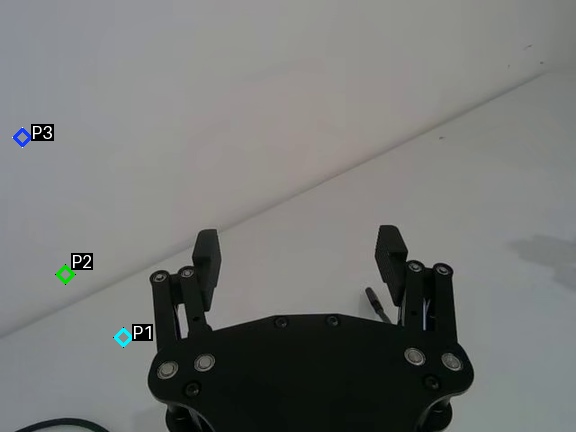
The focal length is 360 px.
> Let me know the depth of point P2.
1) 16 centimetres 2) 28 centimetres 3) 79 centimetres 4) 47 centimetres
4)
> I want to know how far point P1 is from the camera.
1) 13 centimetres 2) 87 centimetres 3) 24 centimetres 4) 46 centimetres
4)
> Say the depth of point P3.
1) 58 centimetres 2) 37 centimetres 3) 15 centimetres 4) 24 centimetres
2)
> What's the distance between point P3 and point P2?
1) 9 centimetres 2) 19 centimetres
2)
